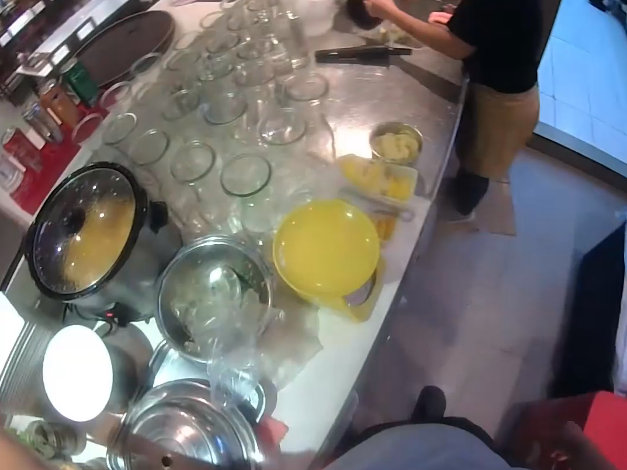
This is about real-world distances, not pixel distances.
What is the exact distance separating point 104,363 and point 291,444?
15.14 inches

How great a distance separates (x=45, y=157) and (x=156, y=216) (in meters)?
0.379

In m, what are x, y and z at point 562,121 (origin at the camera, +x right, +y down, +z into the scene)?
(1.559, -0.691, 1.762)

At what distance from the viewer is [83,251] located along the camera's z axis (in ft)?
2.080

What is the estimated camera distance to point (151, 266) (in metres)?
0.653

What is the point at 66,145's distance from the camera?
712 mm

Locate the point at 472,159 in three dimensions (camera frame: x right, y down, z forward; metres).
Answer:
(0.589, -0.276, 1.216)

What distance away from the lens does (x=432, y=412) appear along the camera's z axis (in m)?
1.284

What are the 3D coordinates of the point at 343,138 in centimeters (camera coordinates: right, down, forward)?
(7.9, -24.7, 90.1)

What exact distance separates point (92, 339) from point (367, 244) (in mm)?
551

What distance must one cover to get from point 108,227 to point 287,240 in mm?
414

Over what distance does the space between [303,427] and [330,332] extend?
194 mm

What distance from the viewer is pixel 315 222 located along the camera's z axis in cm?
55.9

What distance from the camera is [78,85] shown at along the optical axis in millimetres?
654

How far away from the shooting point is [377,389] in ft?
4.632

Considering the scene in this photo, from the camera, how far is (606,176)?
1780 millimetres

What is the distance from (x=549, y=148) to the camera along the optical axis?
6.217 feet

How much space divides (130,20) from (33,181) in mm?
778
